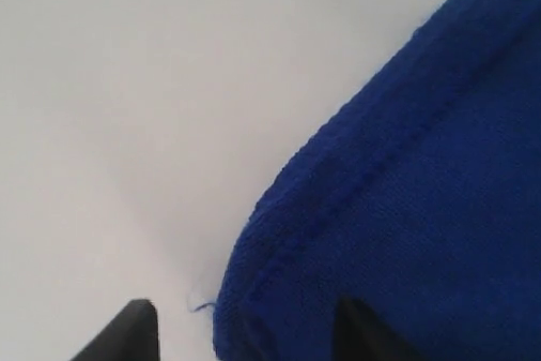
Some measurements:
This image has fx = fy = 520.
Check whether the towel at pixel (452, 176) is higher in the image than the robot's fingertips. yes
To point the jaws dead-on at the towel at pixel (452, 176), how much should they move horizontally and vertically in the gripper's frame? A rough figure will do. right by 0.06 meters / up by 0.02 meters
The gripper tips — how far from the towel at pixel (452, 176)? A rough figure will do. 0.08 meters
